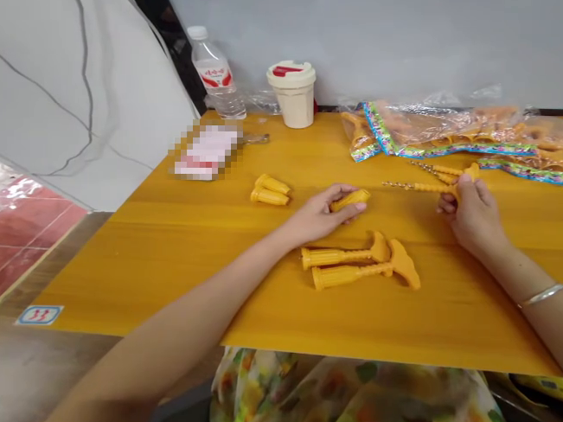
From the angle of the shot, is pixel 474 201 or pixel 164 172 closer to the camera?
pixel 474 201

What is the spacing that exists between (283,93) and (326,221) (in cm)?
34.2

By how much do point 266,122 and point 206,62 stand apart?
177mm

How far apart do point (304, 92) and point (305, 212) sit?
0.332m

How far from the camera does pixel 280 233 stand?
32.3 centimetres

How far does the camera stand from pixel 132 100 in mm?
694

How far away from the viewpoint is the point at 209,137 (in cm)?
54.5

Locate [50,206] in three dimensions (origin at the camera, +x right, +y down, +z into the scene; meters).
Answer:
(-1.334, -0.056, 1.871)

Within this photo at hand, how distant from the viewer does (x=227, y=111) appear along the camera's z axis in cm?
59.4

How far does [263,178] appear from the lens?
0.442 m

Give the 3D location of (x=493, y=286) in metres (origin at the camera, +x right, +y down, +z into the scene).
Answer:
(0.252, 0.120, 0.301)

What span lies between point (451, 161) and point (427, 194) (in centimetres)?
10.4

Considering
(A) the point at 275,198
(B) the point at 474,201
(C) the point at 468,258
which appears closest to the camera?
(B) the point at 474,201

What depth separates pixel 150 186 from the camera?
49.9 cm

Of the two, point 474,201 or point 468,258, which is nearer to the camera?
point 474,201

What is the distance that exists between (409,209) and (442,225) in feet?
0.182

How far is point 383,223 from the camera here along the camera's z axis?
38.9 centimetres

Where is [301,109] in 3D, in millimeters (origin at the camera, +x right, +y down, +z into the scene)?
(40, -266, 519)

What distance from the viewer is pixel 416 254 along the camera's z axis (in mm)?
348

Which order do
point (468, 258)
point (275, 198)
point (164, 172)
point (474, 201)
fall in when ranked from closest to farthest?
point (474, 201)
point (468, 258)
point (275, 198)
point (164, 172)

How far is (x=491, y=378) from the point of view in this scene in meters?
0.682

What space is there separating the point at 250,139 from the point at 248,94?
0.154m

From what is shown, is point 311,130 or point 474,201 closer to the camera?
point 474,201
